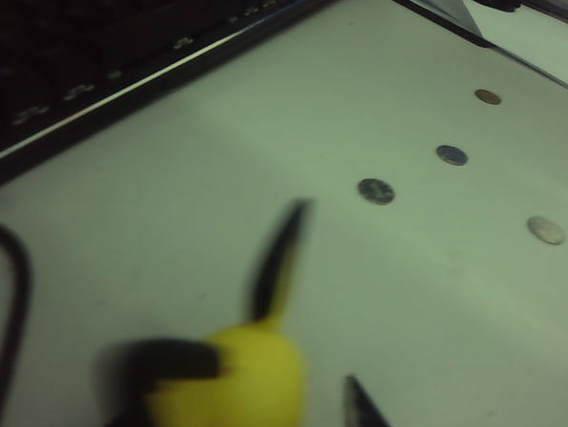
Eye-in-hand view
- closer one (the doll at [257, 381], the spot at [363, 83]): the doll at [257, 381]
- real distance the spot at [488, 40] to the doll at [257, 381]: 44.2 centimeters
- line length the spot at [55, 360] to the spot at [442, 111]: 26.0 centimeters
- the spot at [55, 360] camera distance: 12.4 centimeters
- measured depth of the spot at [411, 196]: 21.2 centimeters
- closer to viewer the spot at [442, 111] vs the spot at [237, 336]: the spot at [237, 336]
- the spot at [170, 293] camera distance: 14.6 centimeters
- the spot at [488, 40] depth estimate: 41.5 centimeters
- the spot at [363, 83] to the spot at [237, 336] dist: 24.9 centimeters
